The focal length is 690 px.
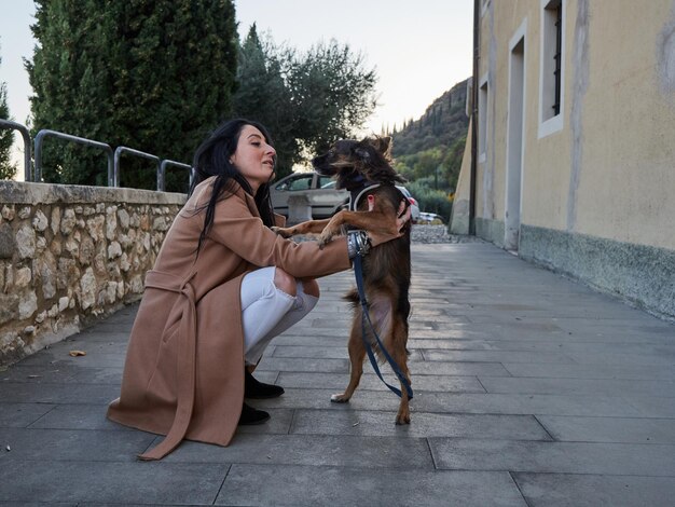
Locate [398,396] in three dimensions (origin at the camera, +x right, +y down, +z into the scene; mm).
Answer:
(312, 732, 3520)

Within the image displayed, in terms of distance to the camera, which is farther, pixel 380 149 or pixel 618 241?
pixel 618 241

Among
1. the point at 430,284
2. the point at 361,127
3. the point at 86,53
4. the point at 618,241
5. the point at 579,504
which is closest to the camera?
the point at 579,504

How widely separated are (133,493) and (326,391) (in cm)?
153

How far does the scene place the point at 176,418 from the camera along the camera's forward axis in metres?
2.88

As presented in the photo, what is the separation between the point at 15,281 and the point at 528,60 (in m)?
9.56

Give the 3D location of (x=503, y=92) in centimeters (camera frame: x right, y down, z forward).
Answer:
(345, -336, 1434)

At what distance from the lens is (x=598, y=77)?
25.0ft

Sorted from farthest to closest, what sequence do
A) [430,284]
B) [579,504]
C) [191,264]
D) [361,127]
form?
1. [361,127]
2. [430,284]
3. [191,264]
4. [579,504]

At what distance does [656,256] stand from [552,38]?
5.48 metres

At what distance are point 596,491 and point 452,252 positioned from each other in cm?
1048

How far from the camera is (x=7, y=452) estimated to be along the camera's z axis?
278cm

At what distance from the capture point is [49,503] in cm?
230

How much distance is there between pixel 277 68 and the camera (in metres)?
22.0

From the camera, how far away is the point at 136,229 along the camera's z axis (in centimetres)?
663

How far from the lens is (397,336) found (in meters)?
3.28

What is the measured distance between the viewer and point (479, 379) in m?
4.04

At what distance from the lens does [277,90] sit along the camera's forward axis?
71.3 feet

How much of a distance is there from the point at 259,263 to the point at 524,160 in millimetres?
9373

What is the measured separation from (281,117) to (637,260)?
1681 centimetres

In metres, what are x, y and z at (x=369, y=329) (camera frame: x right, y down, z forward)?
(0.15, 0.37, 3.33)

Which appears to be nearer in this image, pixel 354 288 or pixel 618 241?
pixel 354 288

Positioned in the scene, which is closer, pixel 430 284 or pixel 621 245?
pixel 621 245
